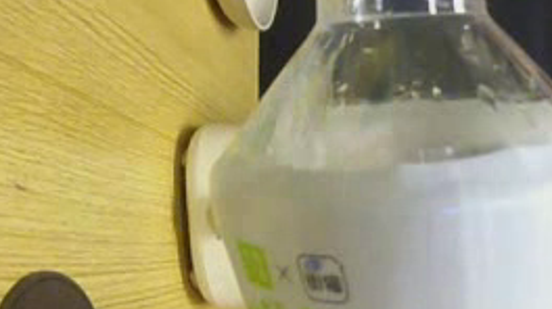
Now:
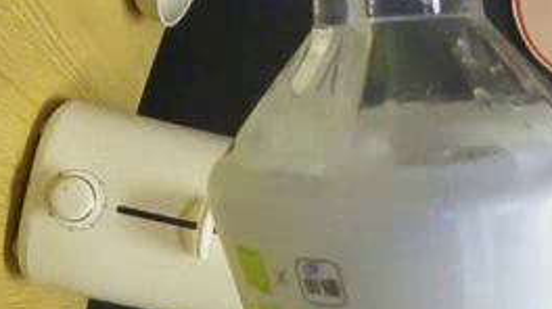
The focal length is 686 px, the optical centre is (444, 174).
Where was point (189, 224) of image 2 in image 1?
hidden
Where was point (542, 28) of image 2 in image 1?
out of view
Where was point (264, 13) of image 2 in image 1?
out of view
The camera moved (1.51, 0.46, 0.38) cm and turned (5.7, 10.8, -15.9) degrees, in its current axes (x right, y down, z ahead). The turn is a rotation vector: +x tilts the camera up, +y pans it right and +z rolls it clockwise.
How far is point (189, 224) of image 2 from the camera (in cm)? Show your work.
Match in image 1: hidden, so can't triangulate
Estimated depth: about 35.7 cm
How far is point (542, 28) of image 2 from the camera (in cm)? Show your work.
Match in image 1: out of view, so can't triangulate
Estimated depth: about 78.9 cm
